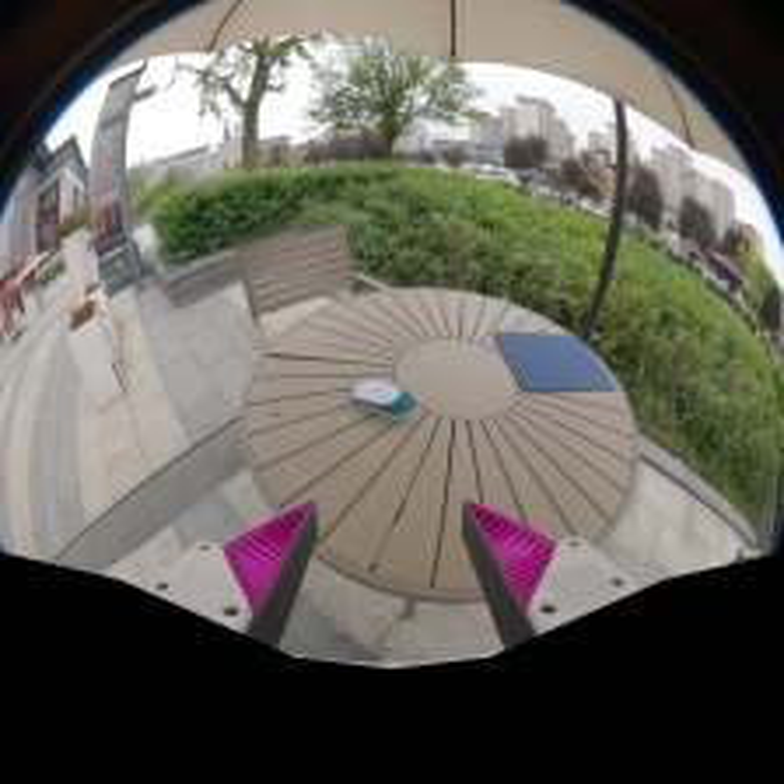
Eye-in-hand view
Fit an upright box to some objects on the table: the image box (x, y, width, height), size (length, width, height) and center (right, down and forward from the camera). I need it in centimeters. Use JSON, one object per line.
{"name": "white and teal mouse", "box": [354, 382, 62, 38], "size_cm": [10.2, 4.6, 3.0], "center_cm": [-1.4, 1.3, 48.9]}

